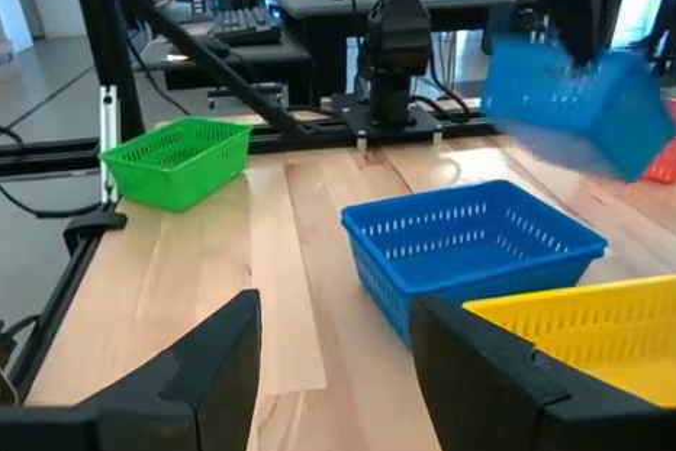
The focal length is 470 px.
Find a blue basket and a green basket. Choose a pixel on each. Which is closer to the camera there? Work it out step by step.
Blue basket: pixel (588, 116), depth ≈ 30.6 cm
Green basket: pixel (186, 173), depth ≈ 49.2 cm
Comparison: 30.6 < 49.2
Closer to the camera: blue basket
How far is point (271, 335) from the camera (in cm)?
34.0
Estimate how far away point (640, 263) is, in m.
0.397
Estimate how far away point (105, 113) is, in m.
0.574
